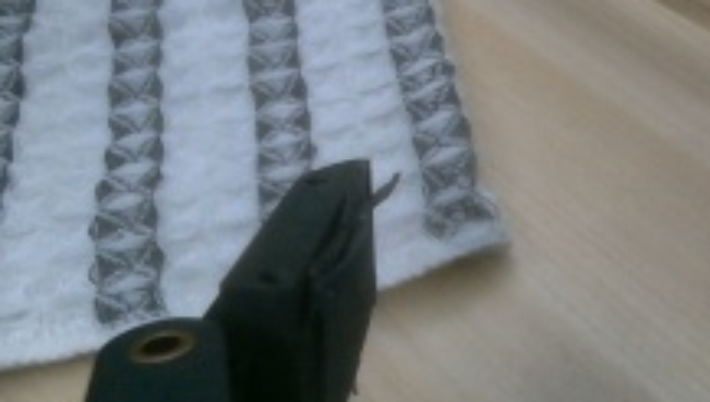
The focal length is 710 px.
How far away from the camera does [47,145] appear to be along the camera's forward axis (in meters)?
0.187

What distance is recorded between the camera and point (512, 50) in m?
0.183

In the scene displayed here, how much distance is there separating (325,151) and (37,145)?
0.235 ft

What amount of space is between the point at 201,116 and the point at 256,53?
2.2 centimetres

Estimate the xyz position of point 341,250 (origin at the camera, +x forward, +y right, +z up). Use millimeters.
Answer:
(83, -1, -5)

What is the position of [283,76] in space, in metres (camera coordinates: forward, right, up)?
(0.184, -0.017, 0.032)

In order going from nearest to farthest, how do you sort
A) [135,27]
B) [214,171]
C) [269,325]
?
[269,325], [214,171], [135,27]

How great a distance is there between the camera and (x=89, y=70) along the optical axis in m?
0.198

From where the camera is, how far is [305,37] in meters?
0.191

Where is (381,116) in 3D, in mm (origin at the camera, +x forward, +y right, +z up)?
(172, 7, 20)

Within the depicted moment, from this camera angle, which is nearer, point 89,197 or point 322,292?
point 322,292

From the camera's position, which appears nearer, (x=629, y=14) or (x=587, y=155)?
(x=587, y=155)

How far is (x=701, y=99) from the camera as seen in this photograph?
16.3 centimetres

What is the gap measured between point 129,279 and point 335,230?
9.1 centimetres

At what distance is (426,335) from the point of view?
147mm

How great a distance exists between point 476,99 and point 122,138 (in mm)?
86

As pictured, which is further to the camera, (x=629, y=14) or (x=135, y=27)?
(x=135, y=27)

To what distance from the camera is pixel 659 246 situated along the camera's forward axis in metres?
0.146

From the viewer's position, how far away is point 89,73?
0.648 feet

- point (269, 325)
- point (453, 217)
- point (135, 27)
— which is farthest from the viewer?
point (135, 27)

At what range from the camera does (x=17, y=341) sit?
159 mm

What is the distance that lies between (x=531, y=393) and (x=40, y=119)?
137 mm
